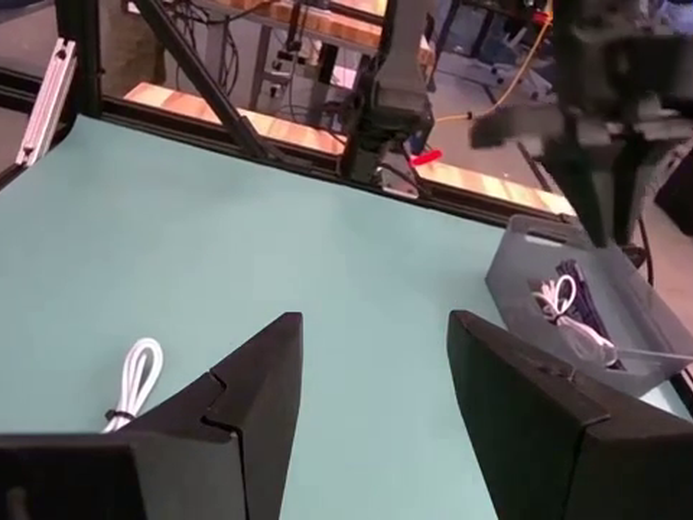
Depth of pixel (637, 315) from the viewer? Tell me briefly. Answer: From the viewpoint of this photo, pixel (637, 315) is 0.506 meters away.
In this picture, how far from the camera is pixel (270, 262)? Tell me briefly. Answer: The depth of pixel (270, 262) is 0.482 meters.
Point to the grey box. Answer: (591, 311)
